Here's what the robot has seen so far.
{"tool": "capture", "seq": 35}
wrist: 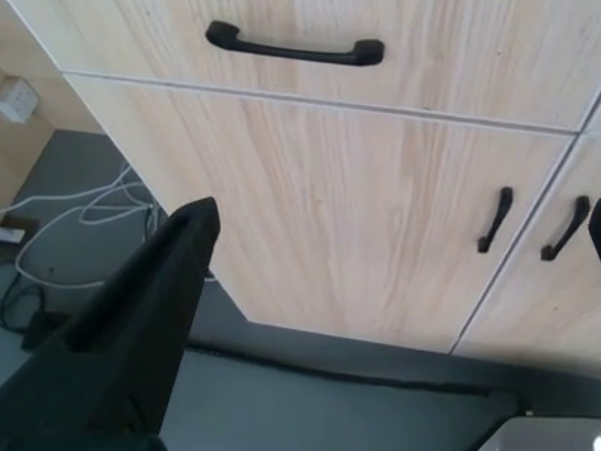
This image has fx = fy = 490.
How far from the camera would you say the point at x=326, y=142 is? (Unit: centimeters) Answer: 43.3 centimetres
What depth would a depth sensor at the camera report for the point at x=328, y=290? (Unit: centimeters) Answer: 77.0 centimetres
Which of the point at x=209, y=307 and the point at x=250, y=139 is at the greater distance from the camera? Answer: the point at x=209, y=307
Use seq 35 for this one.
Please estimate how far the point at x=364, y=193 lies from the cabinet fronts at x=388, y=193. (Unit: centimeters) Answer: 2.5 centimetres
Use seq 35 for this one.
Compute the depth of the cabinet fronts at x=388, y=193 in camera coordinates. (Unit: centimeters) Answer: 48.2 centimetres
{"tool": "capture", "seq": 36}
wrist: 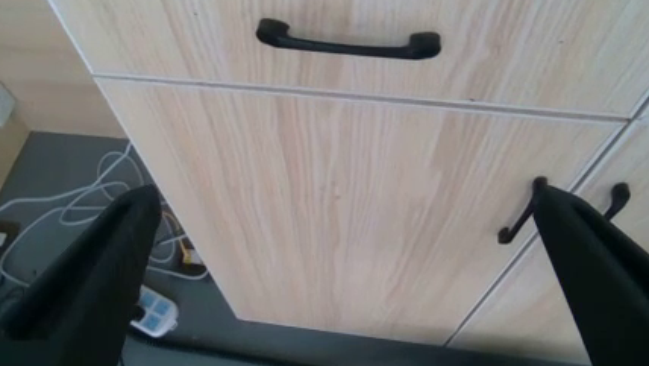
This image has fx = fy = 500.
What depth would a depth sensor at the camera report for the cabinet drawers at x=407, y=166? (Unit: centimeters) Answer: 46.0 centimetres
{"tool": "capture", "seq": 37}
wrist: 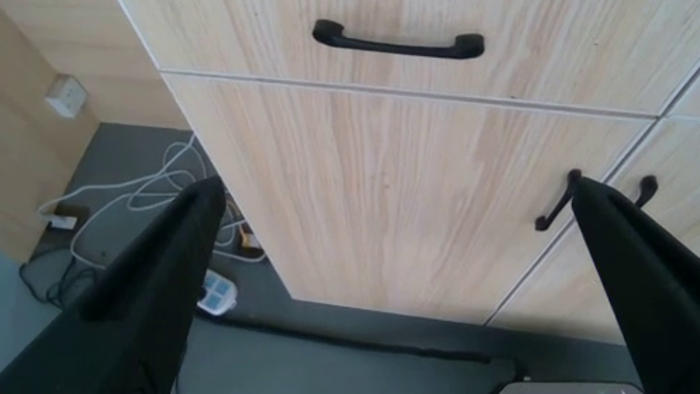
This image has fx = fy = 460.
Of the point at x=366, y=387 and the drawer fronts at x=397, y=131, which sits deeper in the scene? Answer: the point at x=366, y=387
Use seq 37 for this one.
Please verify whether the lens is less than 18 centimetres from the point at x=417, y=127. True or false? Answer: false
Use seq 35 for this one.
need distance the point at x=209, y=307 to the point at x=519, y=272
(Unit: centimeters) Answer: 71.4 centimetres
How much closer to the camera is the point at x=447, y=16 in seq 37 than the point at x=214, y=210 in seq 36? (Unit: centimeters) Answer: 27.2 centimetres
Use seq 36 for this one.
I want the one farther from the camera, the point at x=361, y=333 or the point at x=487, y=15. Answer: the point at x=361, y=333
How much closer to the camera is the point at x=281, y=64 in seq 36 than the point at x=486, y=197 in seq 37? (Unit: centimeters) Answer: 14.0 centimetres
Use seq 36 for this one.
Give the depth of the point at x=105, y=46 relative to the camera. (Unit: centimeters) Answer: 37.6 centimetres
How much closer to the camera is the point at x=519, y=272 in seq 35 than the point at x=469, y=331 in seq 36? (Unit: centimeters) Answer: 30.1 centimetres
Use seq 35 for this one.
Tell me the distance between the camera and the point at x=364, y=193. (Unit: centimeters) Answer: 49.2 centimetres
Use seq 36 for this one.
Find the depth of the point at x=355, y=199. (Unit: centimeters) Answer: 52.3 centimetres
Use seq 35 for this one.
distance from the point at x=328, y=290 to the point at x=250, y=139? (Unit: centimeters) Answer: 37.1 centimetres
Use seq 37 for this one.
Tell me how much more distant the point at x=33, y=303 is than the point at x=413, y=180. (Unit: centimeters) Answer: 57.3 centimetres
